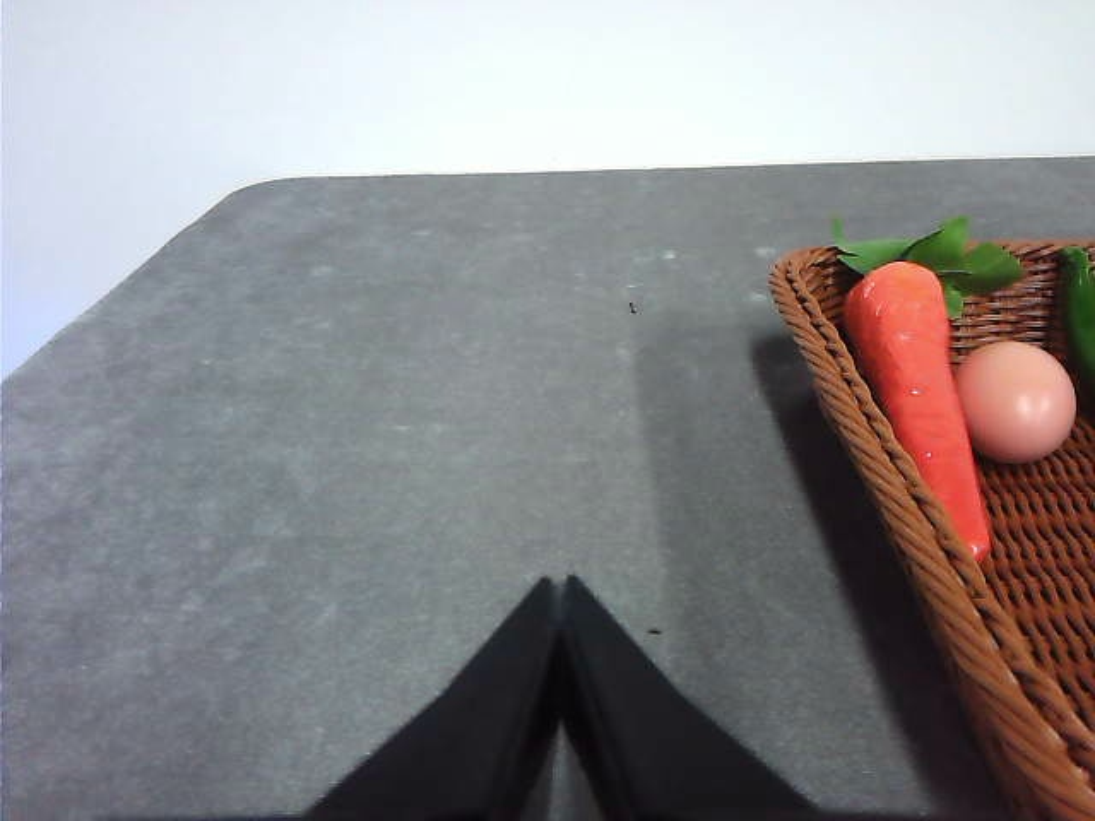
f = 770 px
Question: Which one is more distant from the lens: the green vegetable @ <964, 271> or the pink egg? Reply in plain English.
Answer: Looks like the green vegetable.

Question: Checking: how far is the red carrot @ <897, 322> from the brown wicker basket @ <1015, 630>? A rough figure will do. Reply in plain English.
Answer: About 16 cm, straight-line.

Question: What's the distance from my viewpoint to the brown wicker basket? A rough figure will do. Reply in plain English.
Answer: Close to 18 cm.

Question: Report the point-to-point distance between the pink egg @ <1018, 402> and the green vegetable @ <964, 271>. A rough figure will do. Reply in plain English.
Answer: 10 cm

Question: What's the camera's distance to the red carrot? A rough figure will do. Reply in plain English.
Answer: 32 cm.

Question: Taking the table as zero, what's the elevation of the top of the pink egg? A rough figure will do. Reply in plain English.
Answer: It reaches 5 cm.

